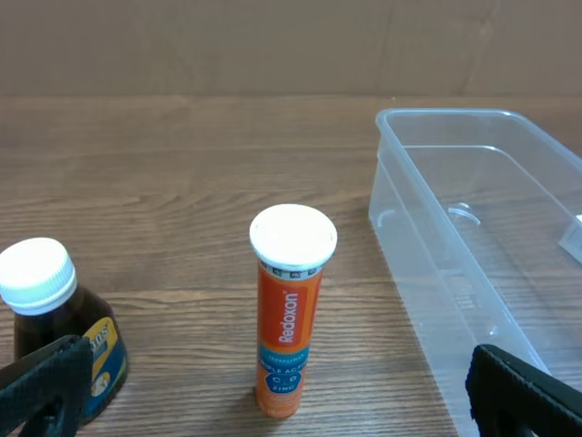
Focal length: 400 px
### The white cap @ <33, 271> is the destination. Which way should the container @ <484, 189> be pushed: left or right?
left

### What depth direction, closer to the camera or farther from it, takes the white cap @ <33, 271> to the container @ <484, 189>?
farther

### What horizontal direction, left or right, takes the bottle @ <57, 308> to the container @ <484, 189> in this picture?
right

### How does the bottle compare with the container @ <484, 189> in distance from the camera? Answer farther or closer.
closer

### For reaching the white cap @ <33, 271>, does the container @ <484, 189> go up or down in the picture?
down

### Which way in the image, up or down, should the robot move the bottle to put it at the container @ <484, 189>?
up

